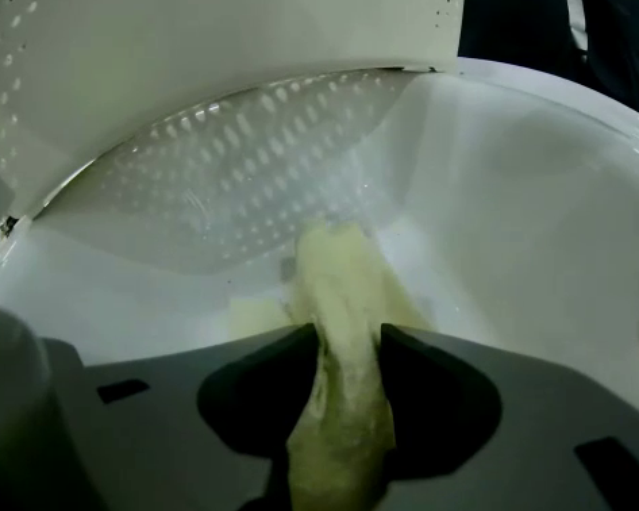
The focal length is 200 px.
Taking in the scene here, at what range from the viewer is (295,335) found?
0.10 meters

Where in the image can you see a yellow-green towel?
[343,292]

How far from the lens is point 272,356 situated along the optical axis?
0.248ft

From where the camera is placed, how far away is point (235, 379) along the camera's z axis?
2.37 inches

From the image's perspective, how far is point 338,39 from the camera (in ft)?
0.23

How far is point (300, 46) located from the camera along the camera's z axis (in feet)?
0.23

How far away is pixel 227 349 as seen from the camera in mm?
74

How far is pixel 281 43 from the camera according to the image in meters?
0.07

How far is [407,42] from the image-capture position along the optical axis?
3.02 inches
